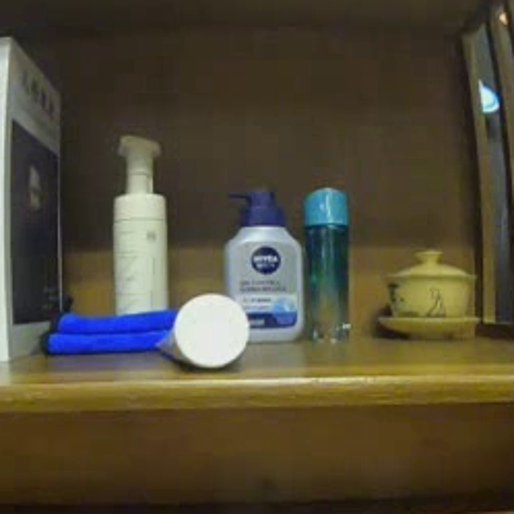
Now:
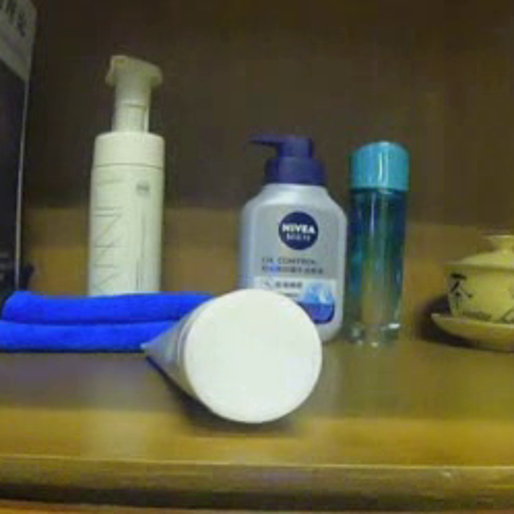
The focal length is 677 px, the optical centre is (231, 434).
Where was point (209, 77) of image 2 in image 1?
[198, 136]
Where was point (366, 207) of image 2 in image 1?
[317, 239]
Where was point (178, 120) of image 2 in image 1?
[174, 181]
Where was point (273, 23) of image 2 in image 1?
[242, 95]
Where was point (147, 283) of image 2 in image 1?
[159, 304]
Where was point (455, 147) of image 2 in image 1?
[393, 178]
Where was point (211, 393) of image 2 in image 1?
[192, 350]
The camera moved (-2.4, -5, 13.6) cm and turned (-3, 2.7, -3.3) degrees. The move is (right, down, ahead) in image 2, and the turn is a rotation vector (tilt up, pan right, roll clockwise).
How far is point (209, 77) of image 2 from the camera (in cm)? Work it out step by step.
In image 1: (198, 136)
Lens distortion: too large to triangulate
Depth by eye ~ 42.1 cm
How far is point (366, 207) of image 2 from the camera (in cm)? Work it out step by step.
In image 1: (317, 239)
Lens distortion: too large to triangulate
Depth by eye ~ 36.9 cm
